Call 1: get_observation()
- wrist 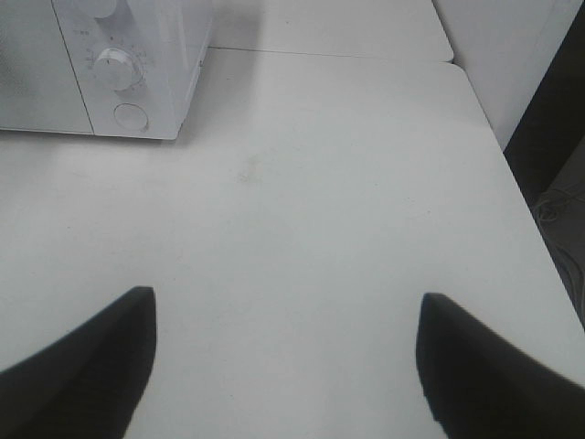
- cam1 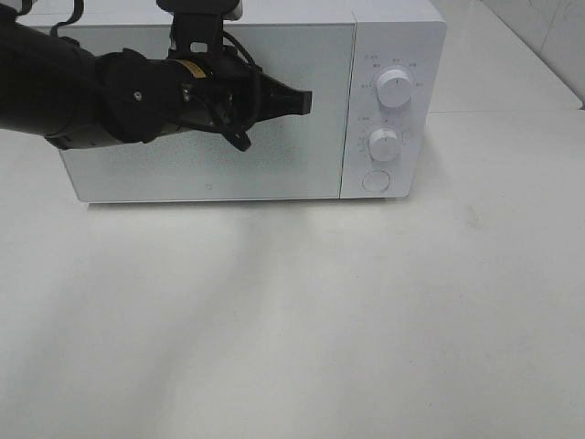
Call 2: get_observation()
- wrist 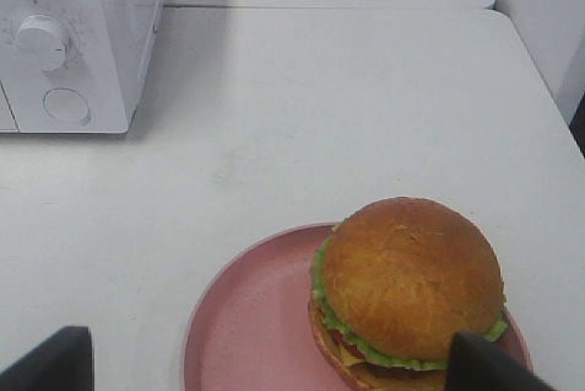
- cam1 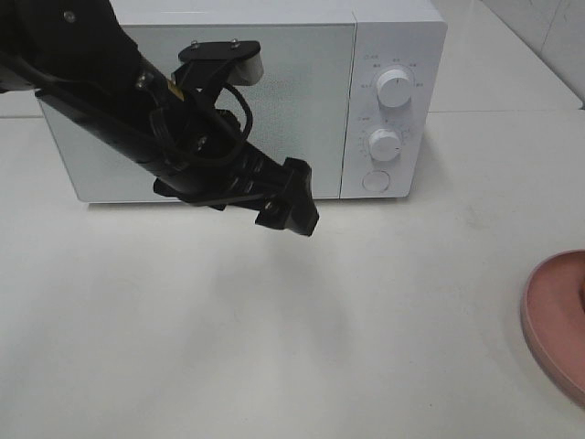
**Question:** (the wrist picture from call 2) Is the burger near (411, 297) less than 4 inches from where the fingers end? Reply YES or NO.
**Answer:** NO.

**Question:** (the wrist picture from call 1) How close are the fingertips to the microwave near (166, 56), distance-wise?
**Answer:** Around 15.7 inches.

